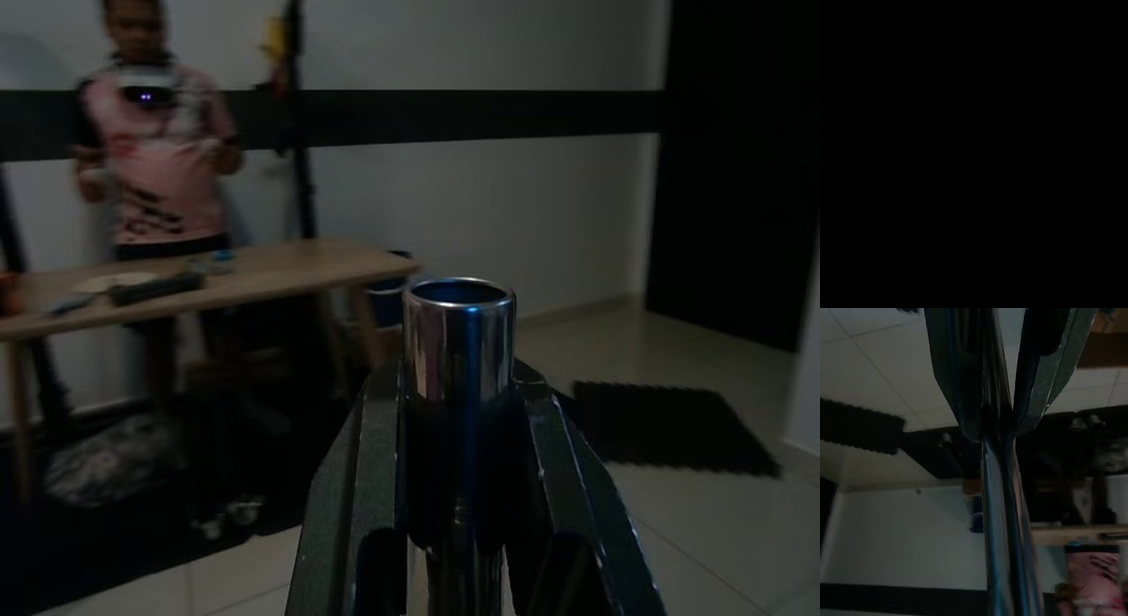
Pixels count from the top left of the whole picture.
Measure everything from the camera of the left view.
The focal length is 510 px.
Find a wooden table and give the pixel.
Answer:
[258,270]

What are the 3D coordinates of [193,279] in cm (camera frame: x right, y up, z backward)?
(-42.0, 5.8, -100.4)

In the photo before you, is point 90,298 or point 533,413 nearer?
point 533,413

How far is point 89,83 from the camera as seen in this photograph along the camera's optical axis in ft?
4.16

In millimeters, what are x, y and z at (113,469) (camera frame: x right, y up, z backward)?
(-771, -422, -1329)

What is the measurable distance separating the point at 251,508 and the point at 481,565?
4.162ft

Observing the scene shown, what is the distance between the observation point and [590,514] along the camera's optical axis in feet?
0.21

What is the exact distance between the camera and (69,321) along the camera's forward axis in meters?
0.87

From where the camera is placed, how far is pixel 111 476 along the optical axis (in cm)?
131.9

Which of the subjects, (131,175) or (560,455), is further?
(131,175)

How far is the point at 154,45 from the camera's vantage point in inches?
47.95

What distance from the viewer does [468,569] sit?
84 mm

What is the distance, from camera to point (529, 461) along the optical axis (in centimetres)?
7.4

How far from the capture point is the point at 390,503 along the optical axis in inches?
2.48

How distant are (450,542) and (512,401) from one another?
2.5cm

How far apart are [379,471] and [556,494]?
2.3 cm

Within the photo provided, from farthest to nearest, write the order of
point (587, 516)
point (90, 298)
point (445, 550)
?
point (90, 298) > point (445, 550) > point (587, 516)
